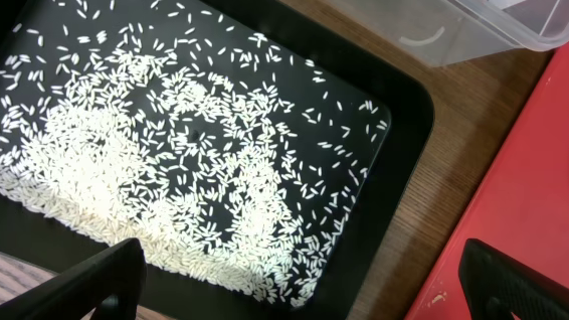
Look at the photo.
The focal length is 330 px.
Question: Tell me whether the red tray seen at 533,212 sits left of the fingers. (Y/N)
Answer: N

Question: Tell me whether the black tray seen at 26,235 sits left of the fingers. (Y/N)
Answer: Y

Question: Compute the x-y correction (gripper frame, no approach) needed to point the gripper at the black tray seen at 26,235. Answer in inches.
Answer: It's 6.1 inches to the left and 2.2 inches down in the gripper's frame.

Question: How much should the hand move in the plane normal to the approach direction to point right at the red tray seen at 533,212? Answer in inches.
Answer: To line the gripper up with the red tray seen at 533,212 in its own frame, it should move 7.4 inches to the right and 3.9 inches down.

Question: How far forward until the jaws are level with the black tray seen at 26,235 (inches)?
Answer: About 2.6 inches, forward only.

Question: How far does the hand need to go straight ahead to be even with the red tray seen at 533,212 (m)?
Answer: About 0.143 metres.

